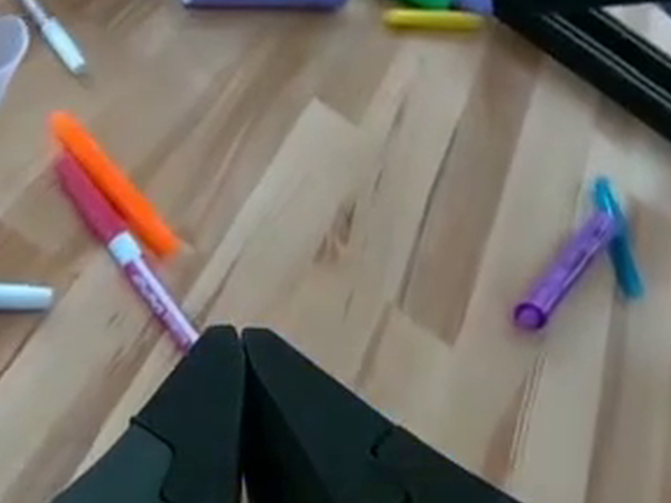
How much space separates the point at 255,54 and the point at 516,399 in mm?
239

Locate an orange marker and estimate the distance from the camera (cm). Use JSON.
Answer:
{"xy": [112, 182], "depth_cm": 33.9}

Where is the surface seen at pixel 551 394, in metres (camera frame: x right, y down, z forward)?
(0.111, 0.076, 0.432)

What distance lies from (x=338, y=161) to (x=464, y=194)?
87 millimetres

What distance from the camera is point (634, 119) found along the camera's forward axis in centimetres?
63.1

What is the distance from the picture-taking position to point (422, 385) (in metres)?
0.39

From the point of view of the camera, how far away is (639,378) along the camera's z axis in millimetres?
476

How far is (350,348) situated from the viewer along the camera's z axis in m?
0.38

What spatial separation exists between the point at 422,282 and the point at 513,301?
6.2 centimetres

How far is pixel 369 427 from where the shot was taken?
0.253 ft

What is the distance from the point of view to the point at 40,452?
0.27m

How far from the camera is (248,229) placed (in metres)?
0.38

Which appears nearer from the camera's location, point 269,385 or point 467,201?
point 269,385

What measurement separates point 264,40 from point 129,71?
10.0 cm

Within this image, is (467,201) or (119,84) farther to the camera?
(467,201)

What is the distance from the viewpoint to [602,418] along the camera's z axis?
443 millimetres

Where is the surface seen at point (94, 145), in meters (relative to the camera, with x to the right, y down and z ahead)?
(-0.114, -0.051, 0.345)

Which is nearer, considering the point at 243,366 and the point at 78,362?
the point at 243,366
